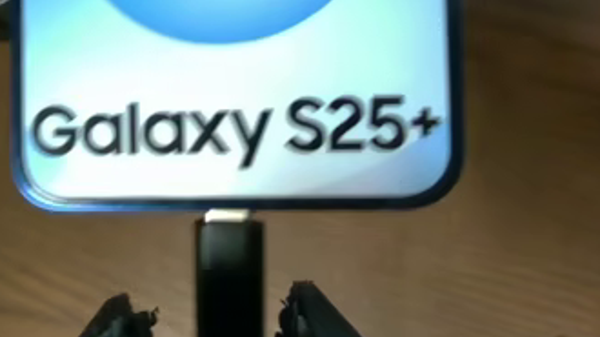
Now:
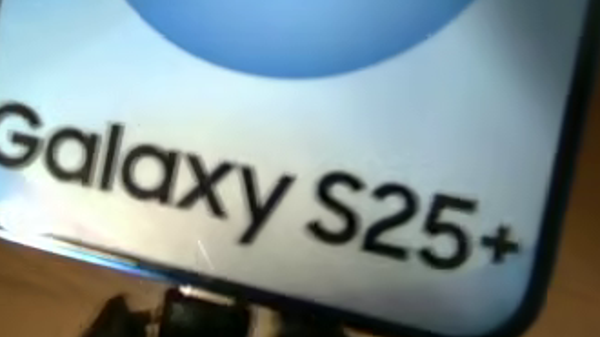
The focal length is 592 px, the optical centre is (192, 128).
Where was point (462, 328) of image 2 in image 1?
moved
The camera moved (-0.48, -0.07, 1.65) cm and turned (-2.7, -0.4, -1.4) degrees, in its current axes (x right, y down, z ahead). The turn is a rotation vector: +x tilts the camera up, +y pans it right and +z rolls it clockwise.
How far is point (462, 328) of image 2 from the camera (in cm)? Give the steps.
Match in image 1: it moved, so can't triangulate
Estimated depth ~ 6.6 cm
